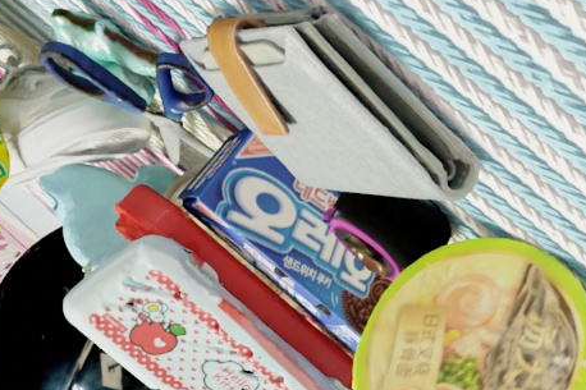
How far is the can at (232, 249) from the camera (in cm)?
79.9
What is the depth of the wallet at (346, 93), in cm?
50.3
